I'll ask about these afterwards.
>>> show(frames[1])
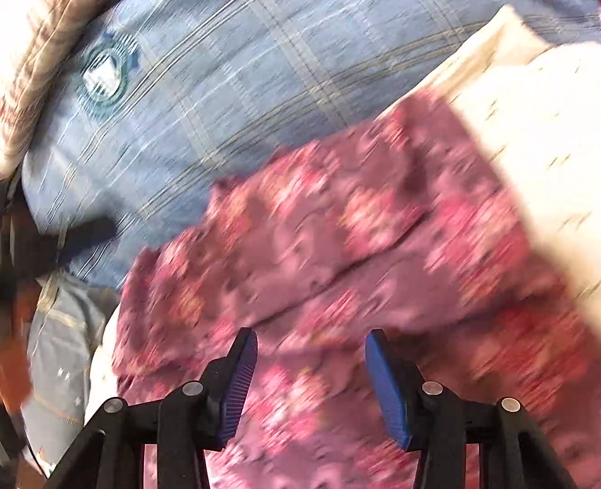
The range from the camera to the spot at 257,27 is 25.6 cm.
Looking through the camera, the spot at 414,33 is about 21.5 cm away.
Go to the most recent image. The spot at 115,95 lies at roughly 32.5 cm from the camera.
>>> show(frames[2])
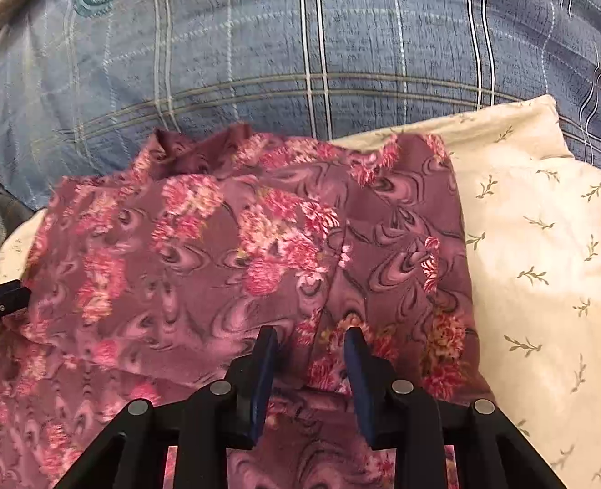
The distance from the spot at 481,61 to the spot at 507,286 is 17.5 cm.
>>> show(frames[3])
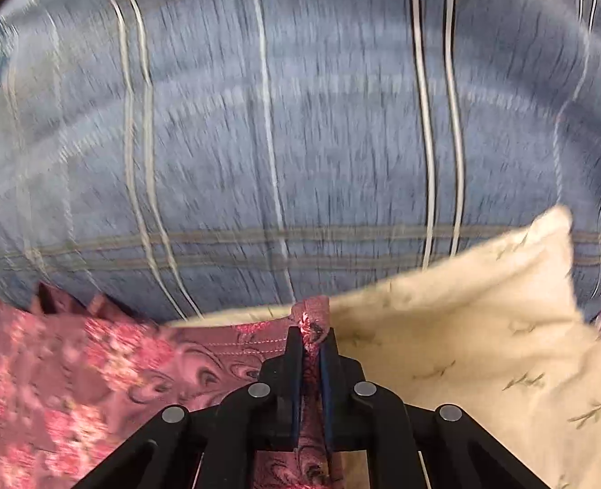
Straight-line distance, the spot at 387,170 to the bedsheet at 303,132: 3.4 cm.
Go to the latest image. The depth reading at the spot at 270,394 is 7.2 cm.
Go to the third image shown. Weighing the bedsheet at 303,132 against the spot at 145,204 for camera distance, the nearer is the bedsheet at 303,132.
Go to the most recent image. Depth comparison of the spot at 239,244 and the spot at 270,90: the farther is the spot at 239,244.
